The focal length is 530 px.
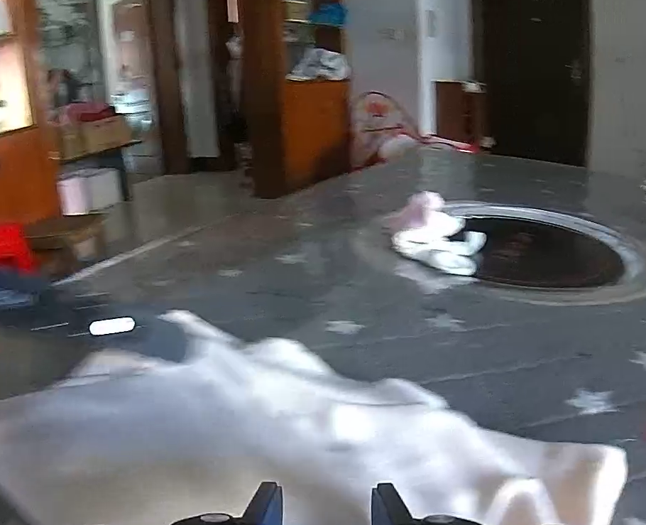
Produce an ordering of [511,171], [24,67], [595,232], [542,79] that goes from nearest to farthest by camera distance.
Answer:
[595,232]
[511,171]
[24,67]
[542,79]

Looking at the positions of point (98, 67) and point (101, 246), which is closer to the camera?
point (101, 246)

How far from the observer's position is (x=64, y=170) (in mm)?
3759

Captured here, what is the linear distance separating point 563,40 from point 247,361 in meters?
4.55

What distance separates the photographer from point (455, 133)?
13.019 ft

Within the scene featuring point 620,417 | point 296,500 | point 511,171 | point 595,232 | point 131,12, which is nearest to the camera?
point 296,500

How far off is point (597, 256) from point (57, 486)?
50.1 cm

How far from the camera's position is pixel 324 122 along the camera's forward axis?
3.74m

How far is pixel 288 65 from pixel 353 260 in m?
3.26

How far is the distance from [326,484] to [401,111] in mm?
3800

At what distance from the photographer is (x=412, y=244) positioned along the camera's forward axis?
47.9cm

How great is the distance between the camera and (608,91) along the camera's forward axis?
3710 mm

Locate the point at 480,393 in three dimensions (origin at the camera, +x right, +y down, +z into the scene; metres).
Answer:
(0.086, 0.068, 0.269)

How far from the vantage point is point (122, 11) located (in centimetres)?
460.5

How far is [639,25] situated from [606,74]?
1.776 feet

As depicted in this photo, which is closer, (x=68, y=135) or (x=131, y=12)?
(x=68, y=135)

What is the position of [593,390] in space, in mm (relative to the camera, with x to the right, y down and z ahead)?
(154, 67, 264)

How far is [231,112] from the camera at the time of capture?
4520 mm

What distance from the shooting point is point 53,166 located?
2062mm

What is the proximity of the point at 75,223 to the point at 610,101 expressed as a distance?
12.873ft

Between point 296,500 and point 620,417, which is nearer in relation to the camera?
point 296,500

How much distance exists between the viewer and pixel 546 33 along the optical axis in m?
3.90

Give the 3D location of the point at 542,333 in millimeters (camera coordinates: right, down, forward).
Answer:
(147, 43, 329)
